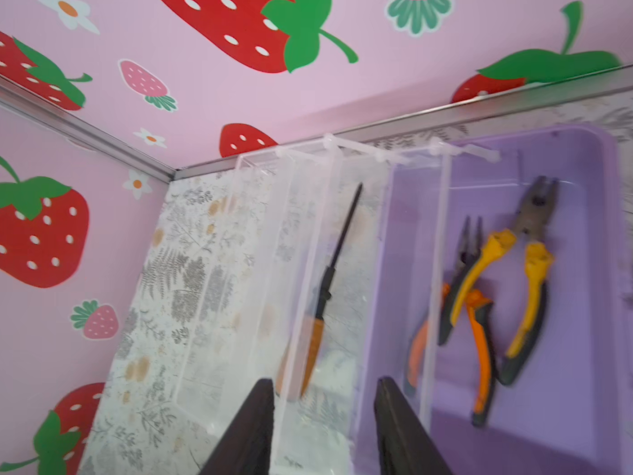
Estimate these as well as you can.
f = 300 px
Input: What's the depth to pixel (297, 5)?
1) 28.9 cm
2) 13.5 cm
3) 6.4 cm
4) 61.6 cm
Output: 1)
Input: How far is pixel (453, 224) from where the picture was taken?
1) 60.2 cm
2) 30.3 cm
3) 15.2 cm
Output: 2)
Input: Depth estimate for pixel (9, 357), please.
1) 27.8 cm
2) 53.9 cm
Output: 2)
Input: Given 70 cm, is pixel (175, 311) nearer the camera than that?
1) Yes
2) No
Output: 1)
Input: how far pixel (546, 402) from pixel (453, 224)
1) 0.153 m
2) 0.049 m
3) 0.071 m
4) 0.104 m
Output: 1)
